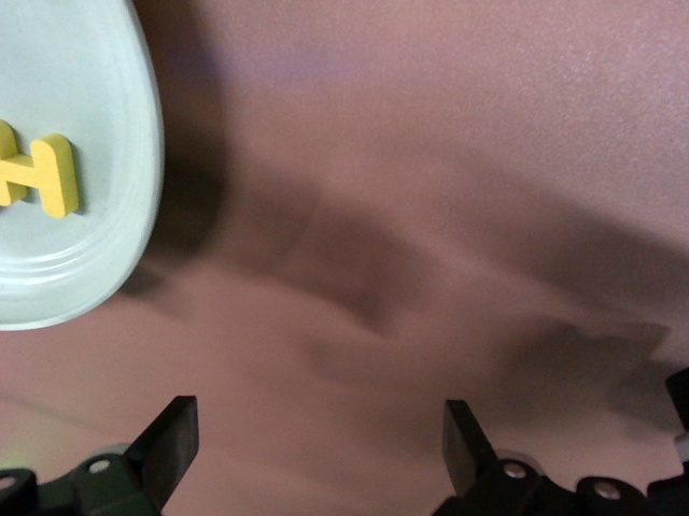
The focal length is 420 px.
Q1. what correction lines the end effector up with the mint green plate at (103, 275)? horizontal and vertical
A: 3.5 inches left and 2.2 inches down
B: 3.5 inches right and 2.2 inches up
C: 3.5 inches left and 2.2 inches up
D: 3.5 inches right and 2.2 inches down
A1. C

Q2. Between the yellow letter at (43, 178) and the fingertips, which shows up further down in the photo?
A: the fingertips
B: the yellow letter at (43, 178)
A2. A

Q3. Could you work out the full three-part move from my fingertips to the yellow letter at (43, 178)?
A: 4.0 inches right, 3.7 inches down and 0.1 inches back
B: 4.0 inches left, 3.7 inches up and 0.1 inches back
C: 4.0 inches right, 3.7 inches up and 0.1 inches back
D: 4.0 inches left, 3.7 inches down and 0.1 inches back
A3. B

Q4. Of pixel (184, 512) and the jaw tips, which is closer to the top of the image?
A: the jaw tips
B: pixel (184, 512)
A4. A

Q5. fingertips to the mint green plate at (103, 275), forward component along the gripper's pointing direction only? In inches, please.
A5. 0.4 inches

